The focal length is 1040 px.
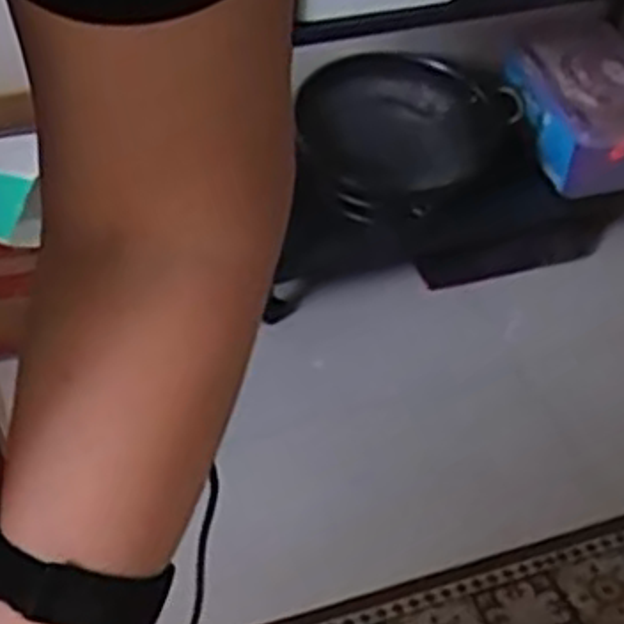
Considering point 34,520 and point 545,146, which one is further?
point 545,146

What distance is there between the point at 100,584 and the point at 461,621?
104.7 centimetres

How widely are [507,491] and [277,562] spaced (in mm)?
410

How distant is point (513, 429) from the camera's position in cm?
168.0

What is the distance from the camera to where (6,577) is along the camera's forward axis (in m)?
0.36

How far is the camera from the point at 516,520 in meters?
1.66

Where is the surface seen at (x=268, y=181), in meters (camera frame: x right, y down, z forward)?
(-0.014, -0.041, 0.335)

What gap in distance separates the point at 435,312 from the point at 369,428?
0.22 metres

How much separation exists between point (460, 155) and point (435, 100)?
0.318 feet

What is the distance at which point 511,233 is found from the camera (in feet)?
5.58

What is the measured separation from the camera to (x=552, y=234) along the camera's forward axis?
5.535ft

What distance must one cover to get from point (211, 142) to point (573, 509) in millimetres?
1427

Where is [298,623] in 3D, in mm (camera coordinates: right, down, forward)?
(-17, 400, 1318)

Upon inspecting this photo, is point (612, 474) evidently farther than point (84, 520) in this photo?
Yes

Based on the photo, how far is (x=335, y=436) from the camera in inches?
70.26

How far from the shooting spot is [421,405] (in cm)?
173.3

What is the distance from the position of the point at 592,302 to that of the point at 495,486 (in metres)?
0.34

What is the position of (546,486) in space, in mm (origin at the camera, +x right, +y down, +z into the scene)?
(370, 277, 1655)

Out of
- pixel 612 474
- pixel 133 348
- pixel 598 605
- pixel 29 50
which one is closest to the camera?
pixel 29 50

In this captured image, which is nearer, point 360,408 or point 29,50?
point 29,50

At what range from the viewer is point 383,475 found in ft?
5.71

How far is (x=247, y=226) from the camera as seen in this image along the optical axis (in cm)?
33.7

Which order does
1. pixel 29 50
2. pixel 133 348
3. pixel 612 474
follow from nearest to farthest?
pixel 29 50 → pixel 133 348 → pixel 612 474
